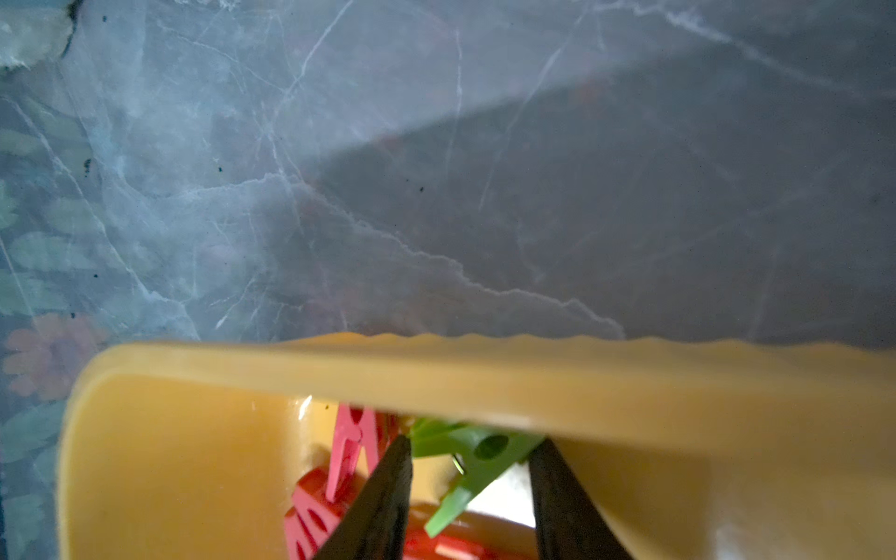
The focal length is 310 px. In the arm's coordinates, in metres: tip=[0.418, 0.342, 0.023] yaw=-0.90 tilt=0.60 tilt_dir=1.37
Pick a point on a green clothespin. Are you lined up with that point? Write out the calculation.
Green clothespin: pixel (490, 450)
Where the gripper would land if it went straight down: (461, 452)
Error right in the image ≈ 0.010 m
Error up in the image ≈ 0.004 m
Image right, in the arm's axes = (cos(yaw), sin(yaw)) = (cos(-0.90), sin(-0.90)) = (0.622, -0.783)
Image up, in the arm's axes = (-sin(yaw), cos(yaw)) = (0.783, 0.622)
Move = error right * image right + error up * image up = 0.010 * (0.622, -0.783) + 0.004 * (0.783, 0.622) = (0.009, -0.005) m
Target = tip + move = (0.418, 0.342) + (0.009, -0.005) = (0.427, 0.337) m
Length of the move = sqrt(0.009^2 + (-0.005)^2) = 0.010 m
Lined up (within 0.02 m)? 0.010 < 0.02, so yes
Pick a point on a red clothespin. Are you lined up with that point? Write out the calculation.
Red clothespin: pixel (365, 428)
Where the gripper would land if it went straight down: (461, 452)
Error right in the image ≈ -0.034 m
Error up in the image ≈ 0.001 m
Image right, in the arm's axes = (cos(yaw), sin(yaw)) = (cos(-0.90), sin(-0.90)) = (0.622, -0.783)
Image up, in the arm's axes = (-sin(yaw), cos(yaw)) = (0.783, 0.622)
Move = error right * image right + error up * image up = -0.034 * (0.622, -0.783) + 0.001 * (0.783, 0.622) = (-0.020, 0.027) m
Target = tip + move = (0.418, 0.342) + (-0.020, 0.027) = (0.398, 0.369) m
Length of the move = sqrt((-0.020)^2 + 0.027^2) = 0.034 m
Lined up (within 0.02 m)? 0.034 >= 0.02, so no
